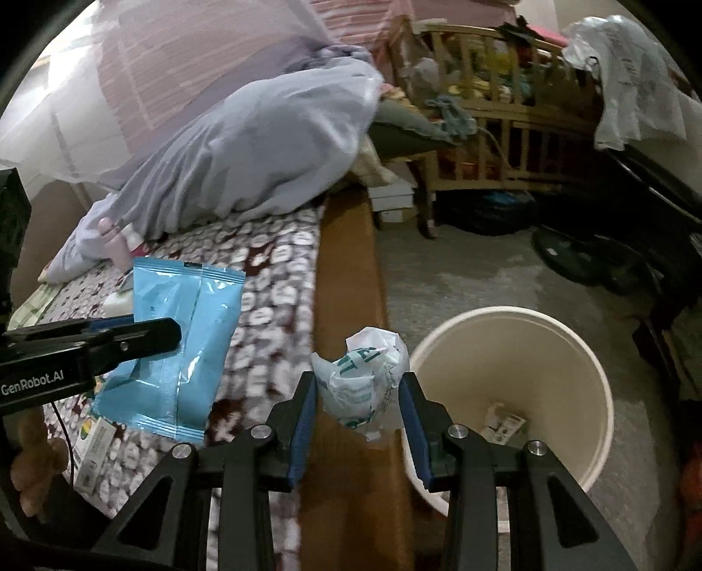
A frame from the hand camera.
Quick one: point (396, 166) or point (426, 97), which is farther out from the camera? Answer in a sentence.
Of point (426, 97) and point (396, 166), the one sitting further away is point (396, 166).
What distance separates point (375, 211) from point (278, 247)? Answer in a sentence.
The Euclidean distance from point (375, 211) to point (278, 247) measures 83.8 cm.
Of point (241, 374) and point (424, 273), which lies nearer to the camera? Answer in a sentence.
In the depth comparison of point (241, 374) and point (424, 273), the closer one is point (241, 374).
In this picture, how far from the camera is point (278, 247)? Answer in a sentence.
The range from the camera to point (278, 247) is 31.9 cm.
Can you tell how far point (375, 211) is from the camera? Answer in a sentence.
The depth at point (375, 211) is 106.7 cm.
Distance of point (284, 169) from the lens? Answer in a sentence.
The z-distance from the camera to point (284, 169) is 32.6 cm.
